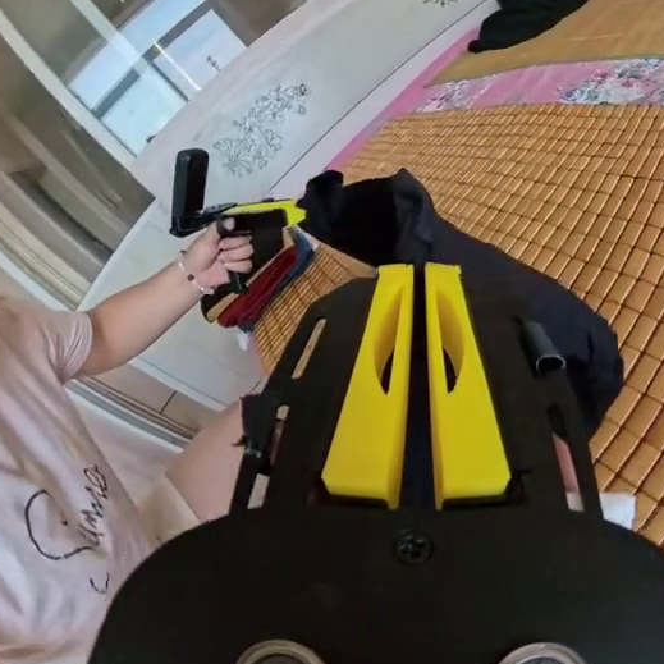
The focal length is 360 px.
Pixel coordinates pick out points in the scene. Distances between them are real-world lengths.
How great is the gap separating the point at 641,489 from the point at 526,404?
274 millimetres

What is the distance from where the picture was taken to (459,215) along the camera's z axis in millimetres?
551

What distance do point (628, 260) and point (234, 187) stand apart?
1137 mm

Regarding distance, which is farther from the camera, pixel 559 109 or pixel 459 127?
pixel 459 127

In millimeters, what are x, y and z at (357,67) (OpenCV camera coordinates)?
(47, -906, 1029)

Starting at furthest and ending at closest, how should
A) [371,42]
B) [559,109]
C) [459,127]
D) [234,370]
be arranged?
[234,370] → [371,42] → [459,127] → [559,109]

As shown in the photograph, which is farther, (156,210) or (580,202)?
(156,210)

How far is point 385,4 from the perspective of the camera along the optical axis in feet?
3.065

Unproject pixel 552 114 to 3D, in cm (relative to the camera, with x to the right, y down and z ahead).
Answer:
(40.2, -40.4, 50.2)

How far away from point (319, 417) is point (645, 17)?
1102 millimetres

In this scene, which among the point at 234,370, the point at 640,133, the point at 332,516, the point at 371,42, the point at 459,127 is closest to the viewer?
the point at 332,516

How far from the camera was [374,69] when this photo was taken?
1.040m

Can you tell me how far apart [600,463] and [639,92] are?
608mm

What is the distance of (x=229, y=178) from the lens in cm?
111.5

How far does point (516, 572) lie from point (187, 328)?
155.0 centimetres

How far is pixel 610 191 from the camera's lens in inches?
13.58

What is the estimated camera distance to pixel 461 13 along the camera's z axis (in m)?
0.971

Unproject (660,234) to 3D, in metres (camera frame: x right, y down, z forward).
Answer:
(0.361, -0.095, 0.275)

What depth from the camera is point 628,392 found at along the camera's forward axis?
0.250 metres

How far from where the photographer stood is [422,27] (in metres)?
0.987

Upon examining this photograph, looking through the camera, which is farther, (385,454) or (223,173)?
(223,173)

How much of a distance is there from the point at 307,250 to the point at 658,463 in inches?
30.83

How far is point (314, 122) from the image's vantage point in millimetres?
1089
